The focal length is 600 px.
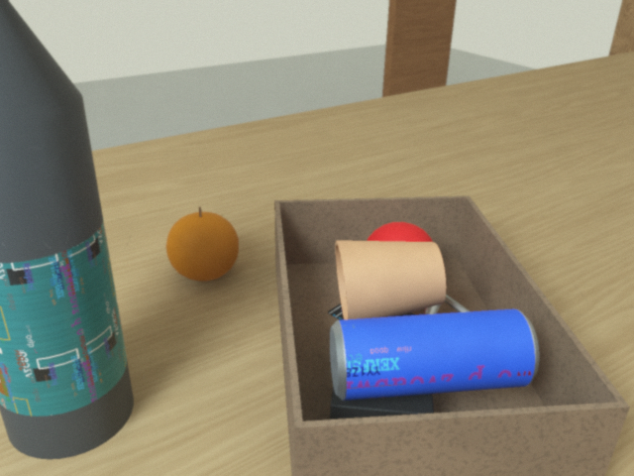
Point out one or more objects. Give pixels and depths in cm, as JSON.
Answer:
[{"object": "cup", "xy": [388, 278], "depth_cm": 44.5}, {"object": "can", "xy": [432, 354], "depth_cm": 38.7}]

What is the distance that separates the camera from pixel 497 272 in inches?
21.25

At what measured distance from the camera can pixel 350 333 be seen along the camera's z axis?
391 mm

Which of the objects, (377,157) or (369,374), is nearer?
(369,374)

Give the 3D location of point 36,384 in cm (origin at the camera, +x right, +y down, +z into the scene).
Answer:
(-17.5, 9.1, 37.8)

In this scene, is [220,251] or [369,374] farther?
[220,251]

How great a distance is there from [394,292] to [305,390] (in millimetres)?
105

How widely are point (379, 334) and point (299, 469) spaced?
0.316ft

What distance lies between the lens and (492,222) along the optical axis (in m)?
0.733

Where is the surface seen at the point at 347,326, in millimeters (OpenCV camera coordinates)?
(20, 58, 397)

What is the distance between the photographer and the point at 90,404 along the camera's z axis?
40.2cm

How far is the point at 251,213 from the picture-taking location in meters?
0.741

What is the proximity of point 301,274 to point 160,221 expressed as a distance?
20.6cm

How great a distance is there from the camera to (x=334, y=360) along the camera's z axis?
15.90 inches

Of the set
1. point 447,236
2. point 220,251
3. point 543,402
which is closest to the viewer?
point 543,402

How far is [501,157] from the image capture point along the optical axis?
0.929 meters

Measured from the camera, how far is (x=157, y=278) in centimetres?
61.0

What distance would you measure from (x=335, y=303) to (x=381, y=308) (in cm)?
12.5
